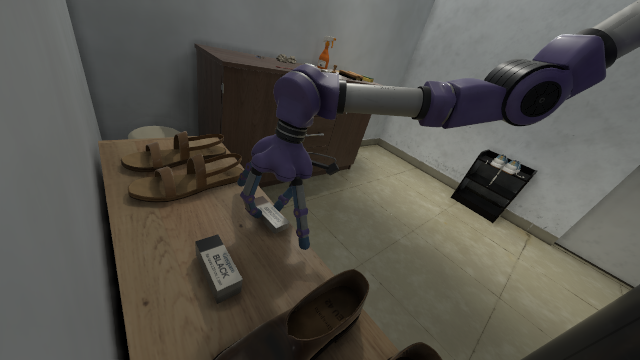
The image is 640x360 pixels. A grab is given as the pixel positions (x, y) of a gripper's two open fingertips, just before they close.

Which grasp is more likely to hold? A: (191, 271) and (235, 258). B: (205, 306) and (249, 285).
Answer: A

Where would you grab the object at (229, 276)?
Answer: [[193, 283], [238, 260]]

